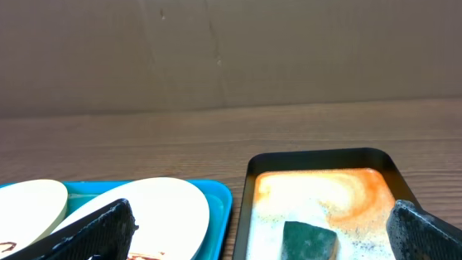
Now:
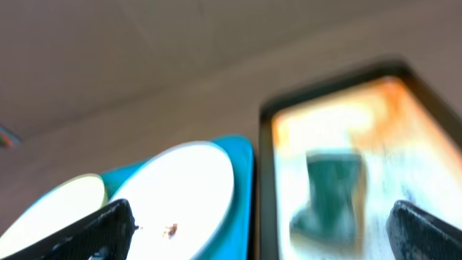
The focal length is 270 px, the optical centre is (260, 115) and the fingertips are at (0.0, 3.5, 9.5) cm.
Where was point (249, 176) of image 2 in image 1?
[224, 226]
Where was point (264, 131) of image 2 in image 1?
[248, 185]
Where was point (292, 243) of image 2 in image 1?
out of view
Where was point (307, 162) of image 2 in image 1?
[284, 227]
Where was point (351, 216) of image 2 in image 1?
out of view
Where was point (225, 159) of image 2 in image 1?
[204, 201]
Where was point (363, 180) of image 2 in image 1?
[333, 258]
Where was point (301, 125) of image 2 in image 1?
[284, 188]
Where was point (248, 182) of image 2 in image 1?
[222, 231]
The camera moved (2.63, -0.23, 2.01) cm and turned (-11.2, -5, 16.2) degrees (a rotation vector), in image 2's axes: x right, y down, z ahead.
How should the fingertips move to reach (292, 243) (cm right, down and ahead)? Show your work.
Match in image 1: out of view, so can't triangulate
Depth ~ 23.1 cm
Right of the camera = (x - centre x) * depth / focal length = (292 - 260) * 23.1 / 270 = 2.7 cm
Down from the camera = (y - centre y) * depth / focal length = (243 - 115) * 23.1 / 270 = 11.0 cm
From the fingertips = (right, down, depth) - fingertips = (2.7, 11.0, 23.1) - (0.0, 3.5, 9.5) = (2.7, 7.5, 13.6) cm
Would closing now pinch that exact spot? no
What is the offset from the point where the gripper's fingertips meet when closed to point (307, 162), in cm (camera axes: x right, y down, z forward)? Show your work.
Match in image 1: (284, 227)
Lens distortion: small
Corrected for the turn = (284, 227) rotated by (11.2, 5, -16.2) degrees = (328, 157)
Shift in x = 328 - 307 = 21 px
Pixels from centre = 328 - 260 = 68 px
Depth = (focal length * move right - pixels from centre * move ahead) / shift = (270 * 2.63 - 68 * 2.01) / 21 = (710.1 - 136.68) / 21 = 573.42 / 21 = 27.3 cm
Right of the camera = (x - centre x) * depth / focal length = (307 - 260) * 27.3 / 270 = 4.8 cm
Down from the camera = (y - centre y) * depth / focal length = (162 - 115) * 27.3 / 270 = 4.8 cm
From the fingertips = (right, down, depth) - fingertips = (4.8, 4.8, 27.3) - (0.0, 3.5, 9.5) = (4.8, 1.3, 17.8) cm
Would closing now pinch that exact spot? no
